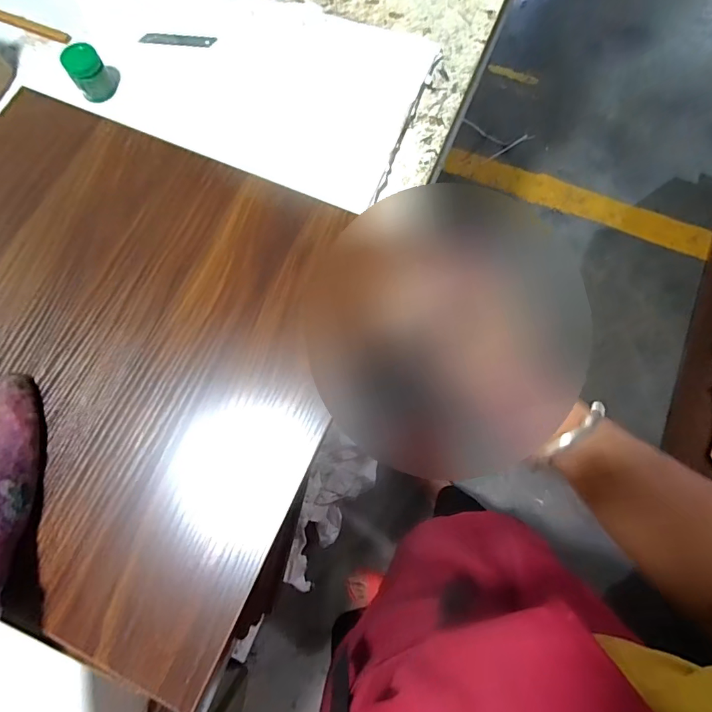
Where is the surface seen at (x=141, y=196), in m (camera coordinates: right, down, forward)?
(-0.172, -0.128, 0.354)

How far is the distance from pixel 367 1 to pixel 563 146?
1312 millimetres

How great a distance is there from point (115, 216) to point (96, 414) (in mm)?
157

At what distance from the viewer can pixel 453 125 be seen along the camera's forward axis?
520 mm

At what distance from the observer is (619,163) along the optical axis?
1.690 m

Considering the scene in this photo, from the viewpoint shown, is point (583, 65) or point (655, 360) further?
point (583, 65)

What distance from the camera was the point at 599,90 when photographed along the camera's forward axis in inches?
69.92

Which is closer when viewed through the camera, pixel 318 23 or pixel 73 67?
pixel 73 67

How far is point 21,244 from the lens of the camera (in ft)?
1.134

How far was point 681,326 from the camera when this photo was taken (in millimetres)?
1375

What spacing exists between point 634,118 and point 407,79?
168.6 cm

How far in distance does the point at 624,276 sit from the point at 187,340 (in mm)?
1502

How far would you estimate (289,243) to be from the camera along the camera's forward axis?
0.341 metres

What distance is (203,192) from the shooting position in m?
0.354

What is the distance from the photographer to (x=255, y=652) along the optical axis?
1233 mm

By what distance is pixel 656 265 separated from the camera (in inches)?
56.24

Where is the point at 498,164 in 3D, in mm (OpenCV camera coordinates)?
(511, -684, 1586)

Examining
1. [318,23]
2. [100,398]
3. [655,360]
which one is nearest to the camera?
[100,398]

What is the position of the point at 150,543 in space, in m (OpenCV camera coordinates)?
(-0.133, 0.122, 0.288)

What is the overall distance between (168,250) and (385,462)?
104.4 cm

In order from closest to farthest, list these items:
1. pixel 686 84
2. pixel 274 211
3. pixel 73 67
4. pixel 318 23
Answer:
pixel 274 211
pixel 73 67
pixel 318 23
pixel 686 84

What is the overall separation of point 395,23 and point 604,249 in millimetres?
1166

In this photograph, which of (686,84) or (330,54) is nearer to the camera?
(330,54)
